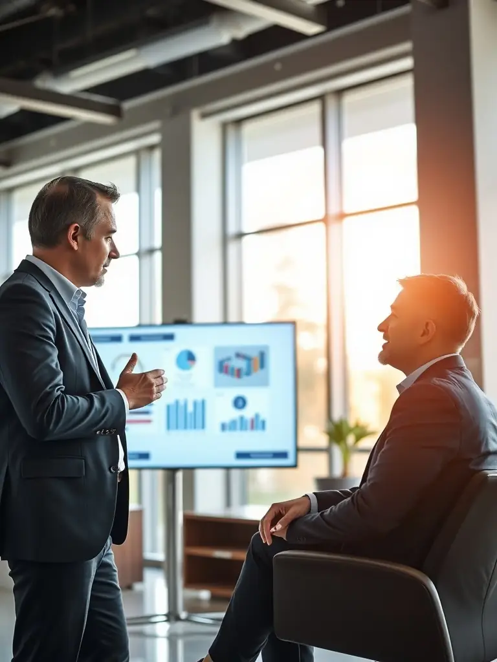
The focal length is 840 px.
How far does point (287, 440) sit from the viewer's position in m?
4.65

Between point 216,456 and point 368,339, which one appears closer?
point 216,456

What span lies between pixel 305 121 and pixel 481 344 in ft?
9.28

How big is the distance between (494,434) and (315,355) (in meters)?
4.29

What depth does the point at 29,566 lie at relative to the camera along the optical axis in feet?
6.51

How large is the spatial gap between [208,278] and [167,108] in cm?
153

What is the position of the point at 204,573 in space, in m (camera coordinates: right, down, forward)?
(-0.29, 1.60, 5.52)

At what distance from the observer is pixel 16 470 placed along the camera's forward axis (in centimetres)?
198

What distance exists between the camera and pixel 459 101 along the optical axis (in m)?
4.86

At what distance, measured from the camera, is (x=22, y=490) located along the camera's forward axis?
6.45 ft

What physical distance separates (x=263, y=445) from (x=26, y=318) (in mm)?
2832

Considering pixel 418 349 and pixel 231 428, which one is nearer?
pixel 418 349

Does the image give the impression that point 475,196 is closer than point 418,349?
No

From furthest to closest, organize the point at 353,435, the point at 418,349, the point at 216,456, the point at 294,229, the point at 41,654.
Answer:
the point at 294,229, the point at 353,435, the point at 216,456, the point at 418,349, the point at 41,654

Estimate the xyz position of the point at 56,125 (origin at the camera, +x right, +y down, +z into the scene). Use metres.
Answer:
(-1.88, -2.01, 8.20)

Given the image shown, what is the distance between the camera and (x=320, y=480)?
5.23m

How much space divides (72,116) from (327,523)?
5.17 m

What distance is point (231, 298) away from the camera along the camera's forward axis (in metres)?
7.15

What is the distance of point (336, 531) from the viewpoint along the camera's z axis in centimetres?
227

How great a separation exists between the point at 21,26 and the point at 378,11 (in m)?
3.22

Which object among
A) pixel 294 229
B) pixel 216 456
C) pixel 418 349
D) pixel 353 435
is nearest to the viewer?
pixel 418 349

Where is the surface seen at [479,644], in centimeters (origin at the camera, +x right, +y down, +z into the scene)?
(59, 80, 213)

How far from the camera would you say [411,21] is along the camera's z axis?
5164mm
